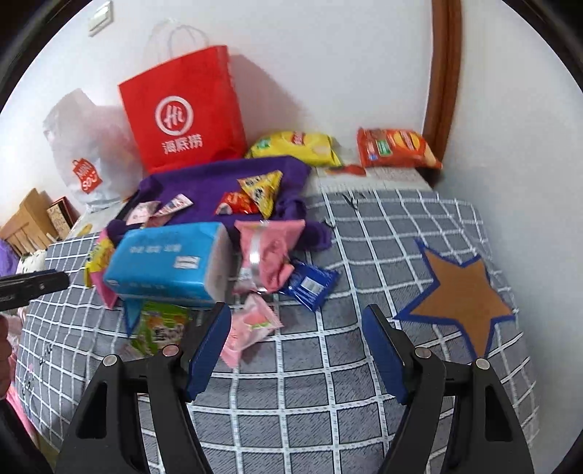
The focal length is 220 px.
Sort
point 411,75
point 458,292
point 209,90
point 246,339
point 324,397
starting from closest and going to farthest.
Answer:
point 324,397 < point 246,339 < point 458,292 < point 209,90 < point 411,75

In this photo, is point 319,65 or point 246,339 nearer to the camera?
point 246,339

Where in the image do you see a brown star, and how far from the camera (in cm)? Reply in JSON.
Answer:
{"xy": [461, 291], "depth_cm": 21.7}

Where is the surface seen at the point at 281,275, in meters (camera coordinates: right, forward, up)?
(-0.014, 0.225, -0.028)

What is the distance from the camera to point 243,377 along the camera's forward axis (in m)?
0.18

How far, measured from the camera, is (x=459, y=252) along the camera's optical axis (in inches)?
10.38

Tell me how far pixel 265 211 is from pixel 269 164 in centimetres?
14.2

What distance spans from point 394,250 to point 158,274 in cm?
27.9

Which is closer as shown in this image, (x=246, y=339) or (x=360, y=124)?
(x=246, y=339)

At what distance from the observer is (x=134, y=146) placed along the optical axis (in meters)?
0.40

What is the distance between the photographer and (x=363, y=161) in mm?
434

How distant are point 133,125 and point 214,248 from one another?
376 millimetres

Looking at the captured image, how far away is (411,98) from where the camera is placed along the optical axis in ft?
1.33

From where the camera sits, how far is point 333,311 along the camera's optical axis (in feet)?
0.73

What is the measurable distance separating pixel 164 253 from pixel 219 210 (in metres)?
0.13

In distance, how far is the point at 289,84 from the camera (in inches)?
15.61

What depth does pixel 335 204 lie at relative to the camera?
33.5cm

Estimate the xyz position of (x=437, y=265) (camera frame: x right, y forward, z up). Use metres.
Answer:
(0.184, 0.249, -0.024)

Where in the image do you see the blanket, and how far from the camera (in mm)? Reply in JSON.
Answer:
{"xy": [328, 364], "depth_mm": 186}
